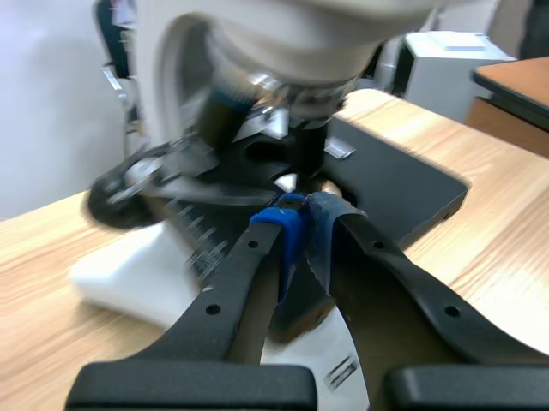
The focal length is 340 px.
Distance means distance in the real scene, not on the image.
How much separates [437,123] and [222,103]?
0.580 meters

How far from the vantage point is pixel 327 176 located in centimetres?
18.5

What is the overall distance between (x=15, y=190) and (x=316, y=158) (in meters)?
1.388

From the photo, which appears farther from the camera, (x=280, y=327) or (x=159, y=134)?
(x=159, y=134)

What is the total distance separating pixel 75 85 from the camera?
1.210 m

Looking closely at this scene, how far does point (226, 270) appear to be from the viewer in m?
0.084

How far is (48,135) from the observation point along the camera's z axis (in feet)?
3.938

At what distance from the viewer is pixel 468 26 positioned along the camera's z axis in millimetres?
1931

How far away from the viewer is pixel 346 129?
0.219 m

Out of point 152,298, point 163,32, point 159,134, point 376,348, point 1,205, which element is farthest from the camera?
point 1,205

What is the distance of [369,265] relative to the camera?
9.0 centimetres

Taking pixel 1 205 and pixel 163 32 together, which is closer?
pixel 163 32

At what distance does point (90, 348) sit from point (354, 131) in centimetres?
28.8

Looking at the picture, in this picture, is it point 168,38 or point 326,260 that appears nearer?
point 326,260

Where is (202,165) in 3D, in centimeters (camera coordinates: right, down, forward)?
(-4.1, -2.5, 18.5)

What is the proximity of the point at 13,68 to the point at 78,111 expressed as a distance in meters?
0.225

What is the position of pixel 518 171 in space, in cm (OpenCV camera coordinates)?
(36.8, -6.1, 51.0)

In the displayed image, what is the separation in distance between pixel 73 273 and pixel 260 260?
284mm

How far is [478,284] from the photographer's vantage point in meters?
0.355

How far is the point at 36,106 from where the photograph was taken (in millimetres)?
1144

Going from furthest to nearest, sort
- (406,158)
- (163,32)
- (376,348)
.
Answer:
(406,158) → (163,32) → (376,348)

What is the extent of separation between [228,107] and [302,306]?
0.295 ft

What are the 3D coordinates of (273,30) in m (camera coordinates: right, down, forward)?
(-0.001, -0.056, 0.102)
